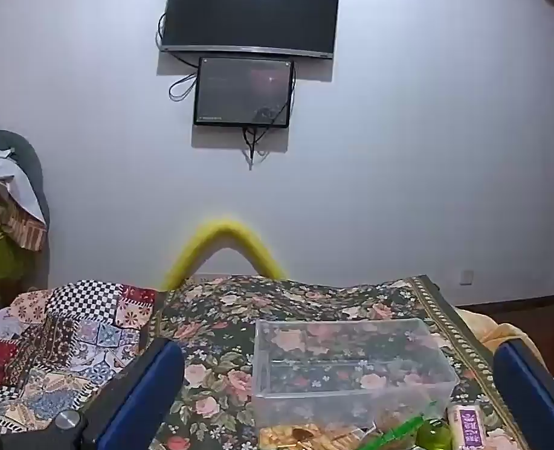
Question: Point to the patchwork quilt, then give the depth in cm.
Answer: 55,346, 85 centimeters

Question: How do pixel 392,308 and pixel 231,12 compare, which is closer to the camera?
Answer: pixel 392,308

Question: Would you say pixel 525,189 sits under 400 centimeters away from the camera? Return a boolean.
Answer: true

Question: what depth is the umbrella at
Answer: no umbrella in this image

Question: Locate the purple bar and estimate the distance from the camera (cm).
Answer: 469,427, 36 centimeters

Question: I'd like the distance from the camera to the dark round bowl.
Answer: not in frame

